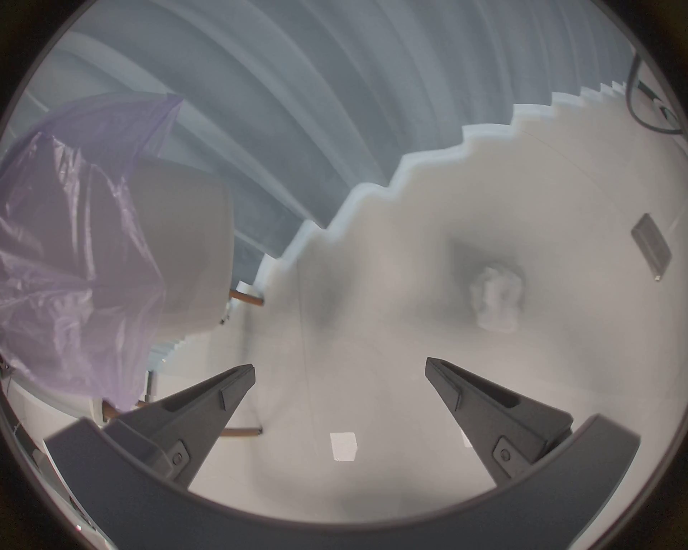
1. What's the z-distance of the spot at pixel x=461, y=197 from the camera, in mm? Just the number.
355
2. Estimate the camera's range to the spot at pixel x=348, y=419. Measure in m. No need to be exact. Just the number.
0.31
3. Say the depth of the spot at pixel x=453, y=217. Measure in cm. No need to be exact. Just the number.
35
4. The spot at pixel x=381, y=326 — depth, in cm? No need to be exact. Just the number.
36
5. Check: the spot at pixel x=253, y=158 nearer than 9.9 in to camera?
Nope.
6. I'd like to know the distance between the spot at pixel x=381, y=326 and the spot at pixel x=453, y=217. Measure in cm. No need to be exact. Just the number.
28
